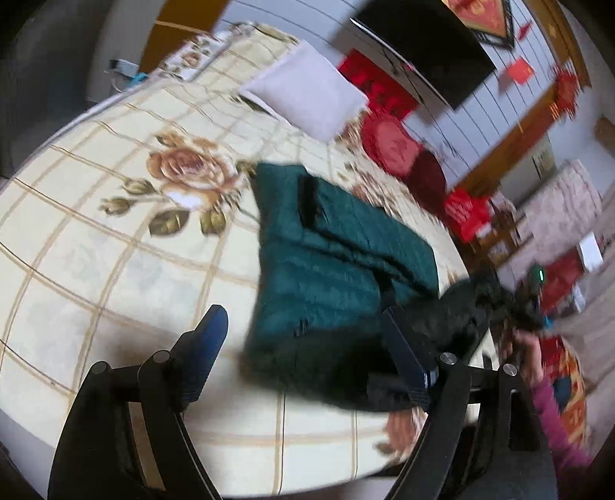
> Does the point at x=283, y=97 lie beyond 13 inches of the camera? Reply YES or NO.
YES
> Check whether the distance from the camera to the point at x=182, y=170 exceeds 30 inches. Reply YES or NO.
NO
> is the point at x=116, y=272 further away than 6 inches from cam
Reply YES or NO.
YES
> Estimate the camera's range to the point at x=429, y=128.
Around 46.4 inches
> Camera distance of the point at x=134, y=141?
Around 12.3 inches
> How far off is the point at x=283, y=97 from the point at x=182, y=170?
Around 20.7 inches
